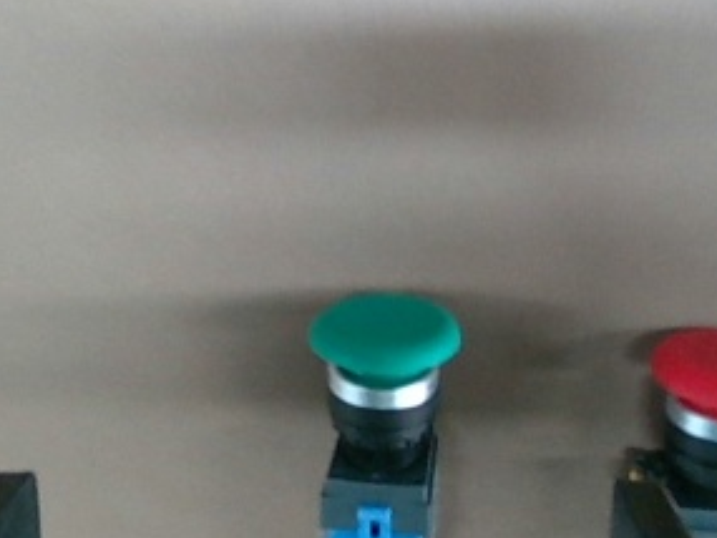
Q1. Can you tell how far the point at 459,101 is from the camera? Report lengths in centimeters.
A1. About 26.0 cm from the camera.

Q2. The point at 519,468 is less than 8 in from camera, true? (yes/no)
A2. no

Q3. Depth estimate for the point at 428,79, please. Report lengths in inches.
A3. It's 10.2 in away.

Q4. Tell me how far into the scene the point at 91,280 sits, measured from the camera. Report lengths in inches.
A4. Roughly 11.4 in from the viewpoint.

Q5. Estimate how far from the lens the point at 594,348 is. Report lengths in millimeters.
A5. Roughly 276 mm.

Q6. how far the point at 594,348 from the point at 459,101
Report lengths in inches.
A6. It comes to 3.1 in.

